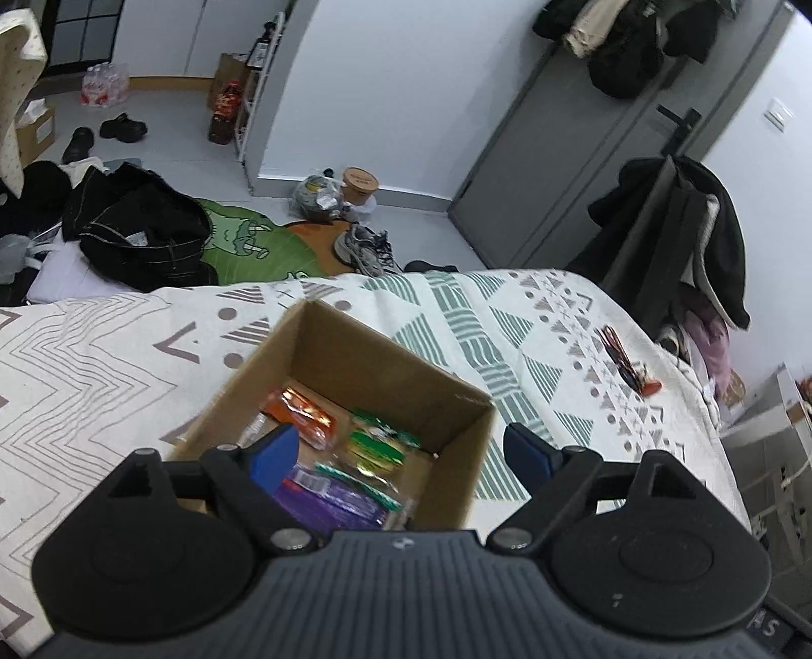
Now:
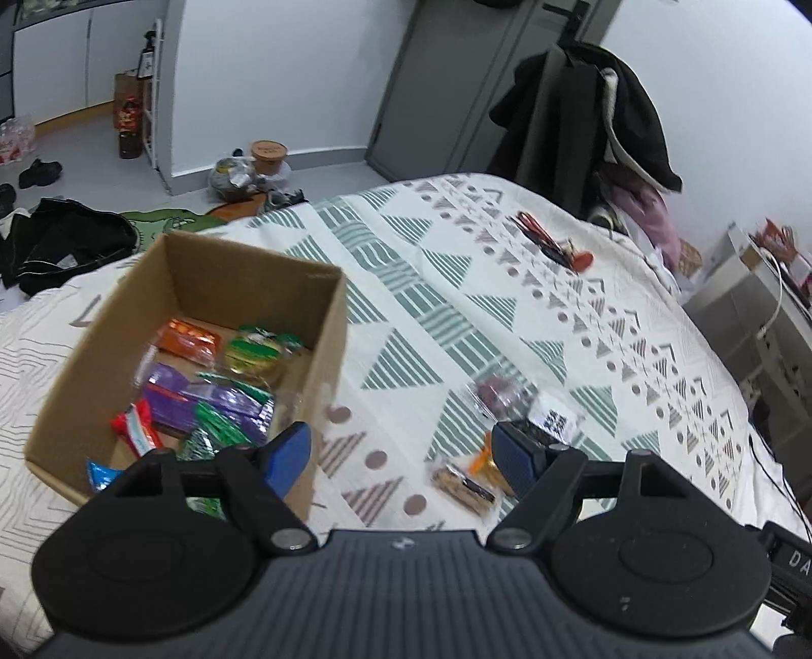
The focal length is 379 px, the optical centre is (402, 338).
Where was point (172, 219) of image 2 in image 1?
[248, 221]
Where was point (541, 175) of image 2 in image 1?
[626, 287]
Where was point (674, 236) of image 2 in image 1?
[728, 369]
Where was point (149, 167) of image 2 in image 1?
[235, 158]
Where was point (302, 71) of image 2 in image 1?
[411, 109]
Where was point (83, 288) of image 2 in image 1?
[174, 306]
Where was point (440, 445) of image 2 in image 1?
hidden
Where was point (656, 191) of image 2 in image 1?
[725, 325]
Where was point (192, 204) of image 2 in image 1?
[271, 211]
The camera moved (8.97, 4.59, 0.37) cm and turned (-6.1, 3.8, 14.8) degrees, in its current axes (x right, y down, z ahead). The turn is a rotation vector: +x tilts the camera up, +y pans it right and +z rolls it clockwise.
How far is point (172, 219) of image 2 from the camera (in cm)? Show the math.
Same point in image 1: (248, 221)
Lens distortion: too large to triangulate
Estimated depth ≈ 98.9 cm
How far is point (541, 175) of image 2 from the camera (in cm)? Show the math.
Same point in image 1: (626, 287)
Lens distortion: too large to triangulate
Estimated depth ≈ 71.8 cm
